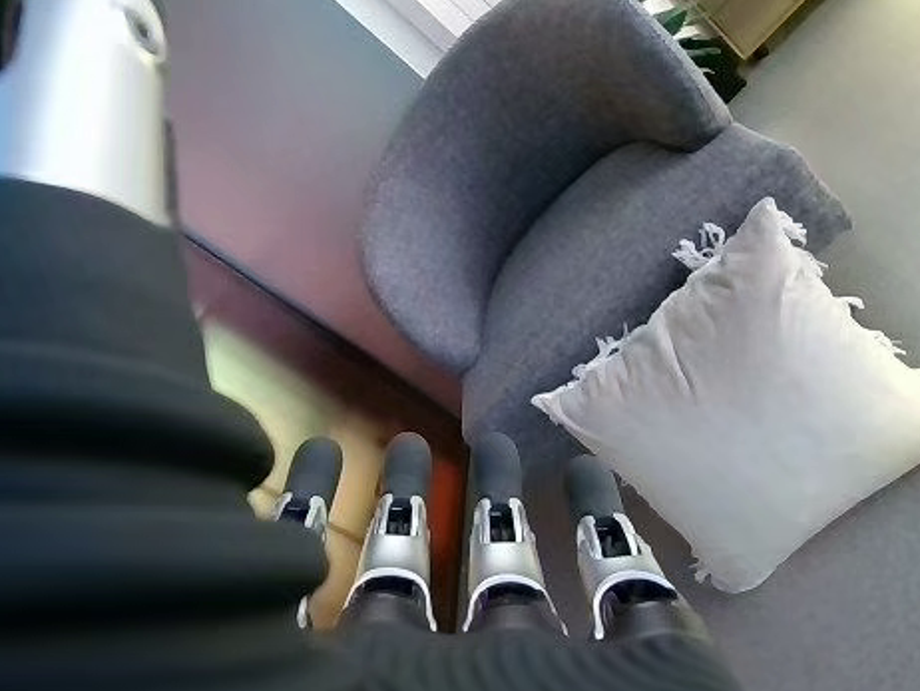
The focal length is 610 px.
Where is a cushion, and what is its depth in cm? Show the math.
Pixel: (763, 397)
Edge pixels: (662, 305), (852, 506)
Size in the image = √((852 - 662)² + (506 - 305)²) = 277 px
Real size ≈ 34.4 cm
Distance from the camera = focal length · real size / size in the image = 610 · 34.4 / 277 = 75.8 cm
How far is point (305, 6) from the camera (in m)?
1.472
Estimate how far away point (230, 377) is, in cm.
157.1
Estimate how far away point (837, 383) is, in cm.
75.2
